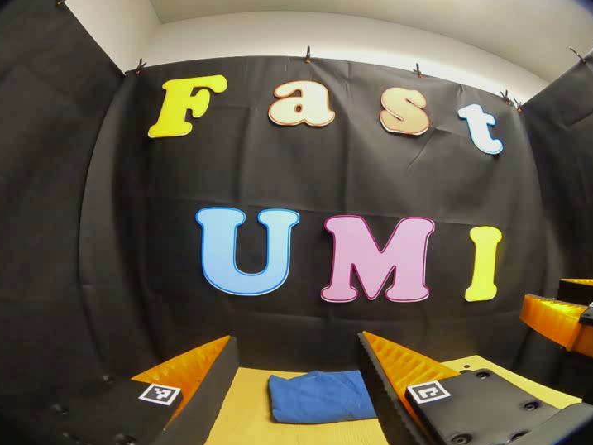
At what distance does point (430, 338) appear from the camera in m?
0.77

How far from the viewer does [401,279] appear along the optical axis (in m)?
0.79

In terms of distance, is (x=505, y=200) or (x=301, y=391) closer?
(x=301, y=391)

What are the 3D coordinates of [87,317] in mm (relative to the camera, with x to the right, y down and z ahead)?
(-760, 389, 674)

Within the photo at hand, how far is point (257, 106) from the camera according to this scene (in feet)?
2.86

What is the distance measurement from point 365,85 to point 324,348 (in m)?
1.11

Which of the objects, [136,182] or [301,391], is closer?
[301,391]

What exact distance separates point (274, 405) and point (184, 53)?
1.60 metres

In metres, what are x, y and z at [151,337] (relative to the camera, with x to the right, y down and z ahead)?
(-0.556, 0.499, 0.815)

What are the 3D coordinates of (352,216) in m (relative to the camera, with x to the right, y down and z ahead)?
(0.178, -0.022, 0.819)

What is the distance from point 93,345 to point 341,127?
1.29 meters

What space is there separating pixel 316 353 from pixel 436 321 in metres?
0.44

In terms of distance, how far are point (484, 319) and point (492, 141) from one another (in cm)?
81.6

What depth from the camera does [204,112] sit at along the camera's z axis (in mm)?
872

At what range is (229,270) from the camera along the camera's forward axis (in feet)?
2.68

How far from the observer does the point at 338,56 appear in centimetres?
91.5

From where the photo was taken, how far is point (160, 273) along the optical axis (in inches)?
32.48

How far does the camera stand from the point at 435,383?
68 millimetres

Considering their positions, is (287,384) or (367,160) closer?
(287,384)

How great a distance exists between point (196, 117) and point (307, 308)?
86.9 centimetres

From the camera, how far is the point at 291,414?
0.50 metres
